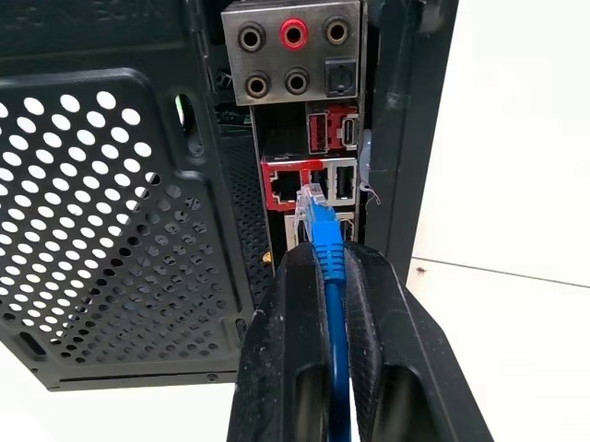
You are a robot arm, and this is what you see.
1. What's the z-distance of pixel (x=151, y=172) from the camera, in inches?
4.6
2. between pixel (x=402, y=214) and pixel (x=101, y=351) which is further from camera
pixel (x=101, y=351)
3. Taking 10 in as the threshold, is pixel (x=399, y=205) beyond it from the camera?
No
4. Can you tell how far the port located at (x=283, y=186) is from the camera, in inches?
5.0
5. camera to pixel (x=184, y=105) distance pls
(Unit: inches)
4.3
